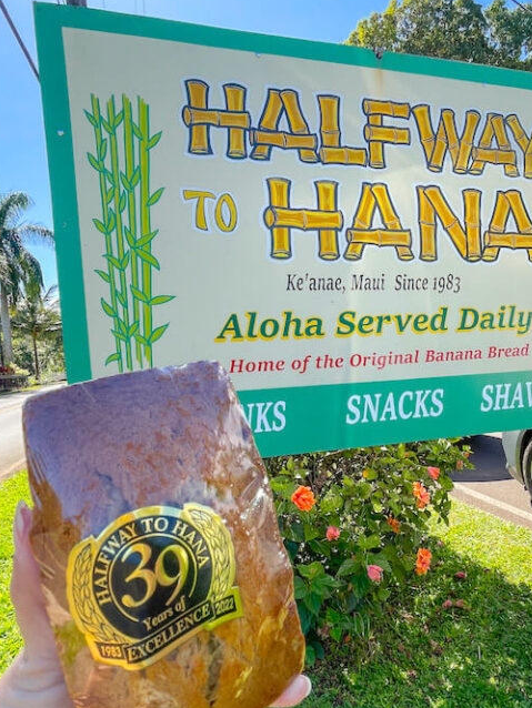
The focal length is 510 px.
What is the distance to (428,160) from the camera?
1749 mm

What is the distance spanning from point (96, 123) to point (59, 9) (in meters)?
0.29

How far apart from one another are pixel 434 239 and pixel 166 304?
0.93 metres

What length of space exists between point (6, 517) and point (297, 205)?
13.8 ft

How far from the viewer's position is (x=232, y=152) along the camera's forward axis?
5.29 ft

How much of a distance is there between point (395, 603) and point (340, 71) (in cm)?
240

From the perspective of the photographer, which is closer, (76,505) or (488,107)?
(76,505)

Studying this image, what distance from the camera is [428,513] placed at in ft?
7.60

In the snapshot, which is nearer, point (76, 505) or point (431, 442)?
point (76, 505)

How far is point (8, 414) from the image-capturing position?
15.4 meters

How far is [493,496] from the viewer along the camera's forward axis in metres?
4.40

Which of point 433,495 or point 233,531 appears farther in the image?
point 433,495

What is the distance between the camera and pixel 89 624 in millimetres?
743

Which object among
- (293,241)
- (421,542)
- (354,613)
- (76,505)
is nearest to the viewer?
(76,505)

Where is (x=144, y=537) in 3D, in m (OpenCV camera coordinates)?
(-0.18, 0.27, 0.76)

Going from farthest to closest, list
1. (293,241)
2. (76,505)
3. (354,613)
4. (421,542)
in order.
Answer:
(421,542) > (354,613) > (293,241) > (76,505)

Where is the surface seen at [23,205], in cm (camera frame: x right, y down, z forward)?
(-1381, -841, 3174)

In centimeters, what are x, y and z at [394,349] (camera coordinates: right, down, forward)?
(45, -1, 175)

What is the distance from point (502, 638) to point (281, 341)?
1.89 m

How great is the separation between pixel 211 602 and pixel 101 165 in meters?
1.23

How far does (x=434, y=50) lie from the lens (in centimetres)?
1690

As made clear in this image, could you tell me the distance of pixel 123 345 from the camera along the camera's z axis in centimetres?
153

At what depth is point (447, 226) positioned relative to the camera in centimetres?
177
